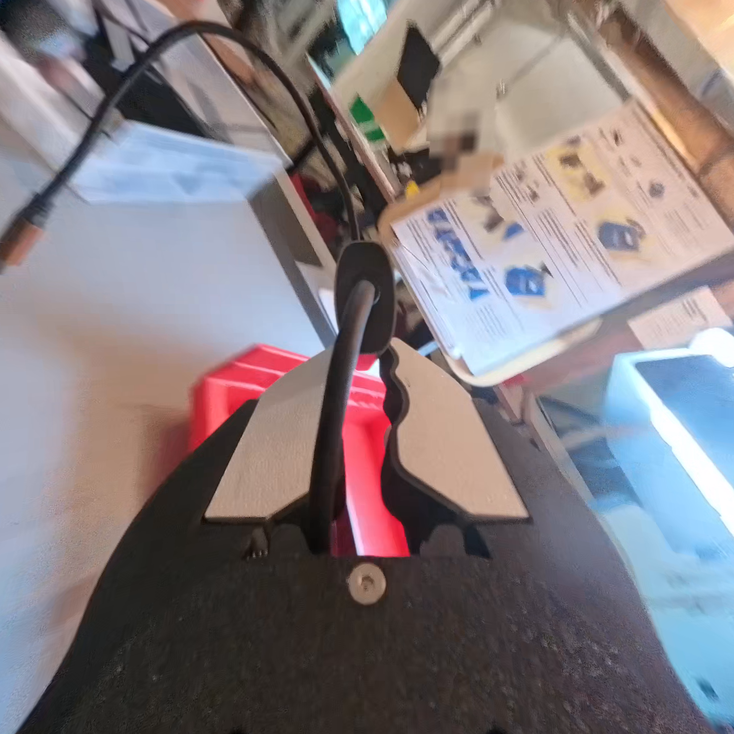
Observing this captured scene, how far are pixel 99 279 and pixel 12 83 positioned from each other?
0.507 feet

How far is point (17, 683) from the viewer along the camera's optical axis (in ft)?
0.49

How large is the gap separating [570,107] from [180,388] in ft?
17.14

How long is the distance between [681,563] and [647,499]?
506.7 centimetres

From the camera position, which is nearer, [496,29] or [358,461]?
[358,461]

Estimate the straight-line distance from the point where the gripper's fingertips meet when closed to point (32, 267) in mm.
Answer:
281

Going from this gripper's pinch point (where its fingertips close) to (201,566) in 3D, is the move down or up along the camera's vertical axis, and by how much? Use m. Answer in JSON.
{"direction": "down", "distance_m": 0.044}

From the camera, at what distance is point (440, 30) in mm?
4046

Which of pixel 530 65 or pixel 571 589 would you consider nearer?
pixel 571 589

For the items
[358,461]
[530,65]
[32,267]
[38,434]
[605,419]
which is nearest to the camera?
[38,434]

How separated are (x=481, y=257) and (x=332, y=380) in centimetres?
48.2

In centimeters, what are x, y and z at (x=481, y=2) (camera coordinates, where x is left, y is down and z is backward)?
(-143.0, -453.4, -383.5)

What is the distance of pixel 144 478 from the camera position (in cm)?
22.9

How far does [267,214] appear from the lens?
1.835ft

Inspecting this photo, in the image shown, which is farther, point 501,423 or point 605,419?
point 605,419

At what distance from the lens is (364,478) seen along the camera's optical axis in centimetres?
41.7

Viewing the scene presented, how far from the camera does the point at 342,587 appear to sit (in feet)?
0.16

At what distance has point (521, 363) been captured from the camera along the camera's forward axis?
46.5 cm

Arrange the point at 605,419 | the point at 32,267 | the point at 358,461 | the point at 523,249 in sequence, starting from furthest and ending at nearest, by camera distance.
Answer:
1. the point at 605,419
2. the point at 523,249
3. the point at 358,461
4. the point at 32,267

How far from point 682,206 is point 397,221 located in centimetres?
43.0

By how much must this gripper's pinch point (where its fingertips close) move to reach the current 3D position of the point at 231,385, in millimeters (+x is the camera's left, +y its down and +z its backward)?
(114, 24, -117)

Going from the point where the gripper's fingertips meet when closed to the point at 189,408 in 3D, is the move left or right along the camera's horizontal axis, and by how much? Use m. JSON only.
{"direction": "left", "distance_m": 0.160}

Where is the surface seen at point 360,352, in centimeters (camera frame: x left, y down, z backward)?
(0.2, -0.5, -10.7)

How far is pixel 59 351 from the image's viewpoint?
0.23 m

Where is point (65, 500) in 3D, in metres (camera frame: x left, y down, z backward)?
(0.188, 0.083, -0.192)

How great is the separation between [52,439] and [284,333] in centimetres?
26.5

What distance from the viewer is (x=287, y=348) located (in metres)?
0.42
